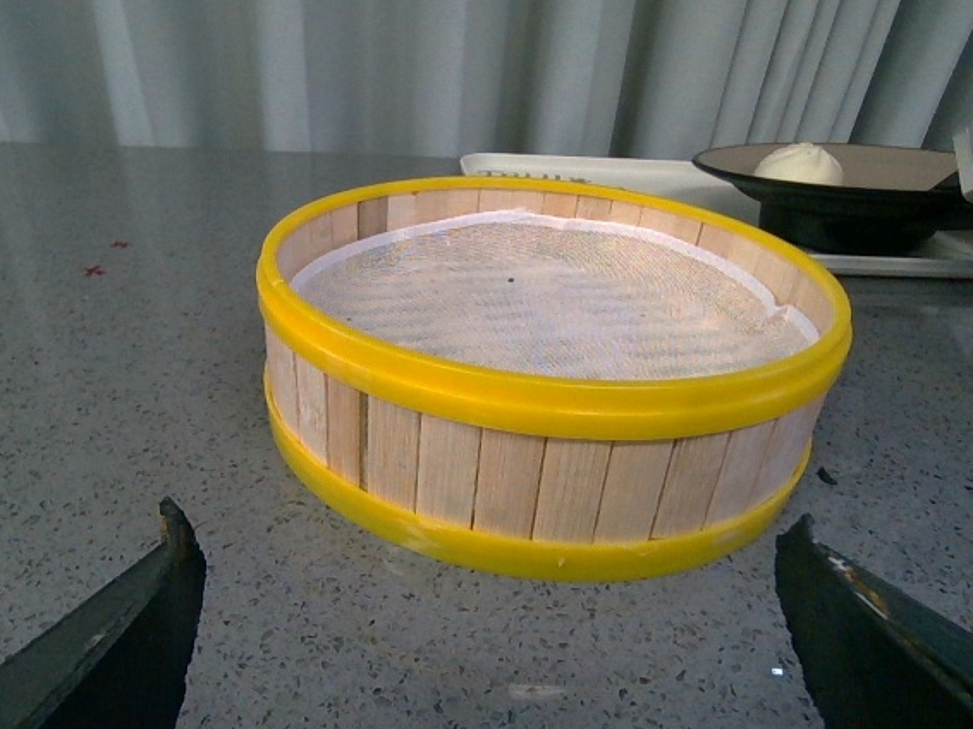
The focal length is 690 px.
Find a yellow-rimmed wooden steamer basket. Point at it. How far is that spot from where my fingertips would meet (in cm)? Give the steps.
Where the fingertips would meet: at (481, 555), depth ≈ 10.2 cm
Yellow-rimmed wooden steamer basket: at (513, 473), depth ≈ 18.7 cm
Forward = object depth − fingertip depth = 18.7 − 10.2 = 8.5 cm
Right of the fingertips ≈ 1.6 cm
Down from the fingertips ≈ -0.4 cm
Straight-line distance = √(forward² + right² + down²) = √(8.5² + 1.6² + (-0.4)²) = 8.7 cm
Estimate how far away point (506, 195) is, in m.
0.356
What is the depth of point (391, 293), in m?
0.314
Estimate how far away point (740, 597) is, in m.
0.203
